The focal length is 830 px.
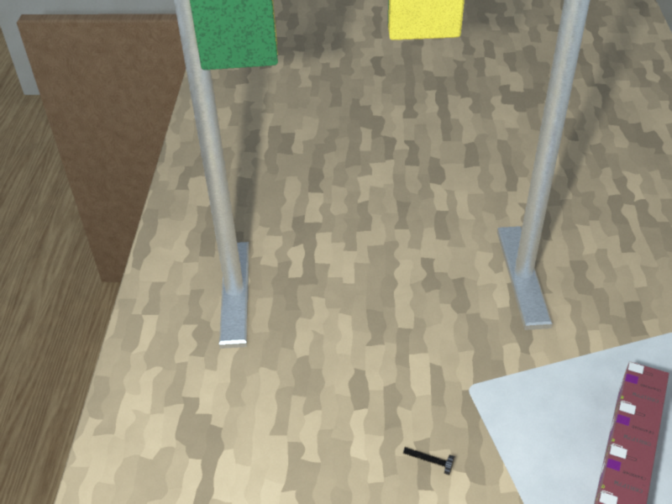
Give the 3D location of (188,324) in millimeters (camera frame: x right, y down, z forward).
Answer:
(-169, 83, 951)

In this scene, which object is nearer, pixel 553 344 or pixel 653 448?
pixel 653 448

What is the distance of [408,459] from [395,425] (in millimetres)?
41

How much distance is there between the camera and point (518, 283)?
0.967 metres

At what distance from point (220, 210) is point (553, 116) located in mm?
351

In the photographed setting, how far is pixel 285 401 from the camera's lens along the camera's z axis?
0.872 metres

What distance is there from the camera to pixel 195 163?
116.0 centimetres

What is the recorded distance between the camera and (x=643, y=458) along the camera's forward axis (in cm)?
76.3

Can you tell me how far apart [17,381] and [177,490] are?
136.2 cm

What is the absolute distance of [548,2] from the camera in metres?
1.456

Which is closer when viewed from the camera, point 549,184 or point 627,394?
point 627,394

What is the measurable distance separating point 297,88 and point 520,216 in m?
0.423

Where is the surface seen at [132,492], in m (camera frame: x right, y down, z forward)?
(-0.197, 0.233, 0.802)

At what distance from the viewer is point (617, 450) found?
0.769 metres

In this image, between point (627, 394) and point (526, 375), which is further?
point (526, 375)

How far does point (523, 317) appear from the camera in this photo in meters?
0.933

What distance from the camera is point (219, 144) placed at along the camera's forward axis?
81.6 cm
